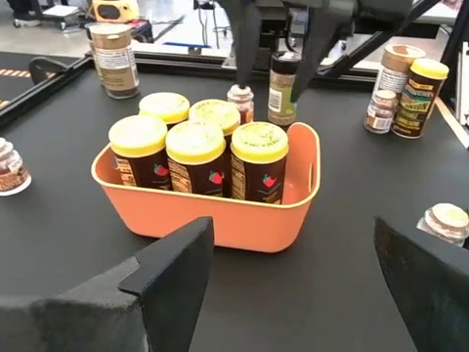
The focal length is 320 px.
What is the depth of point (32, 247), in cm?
30.6
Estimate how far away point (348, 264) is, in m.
0.309
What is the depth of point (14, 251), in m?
0.301
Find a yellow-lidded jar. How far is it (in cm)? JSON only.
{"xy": [137, 133], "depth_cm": 26.8}
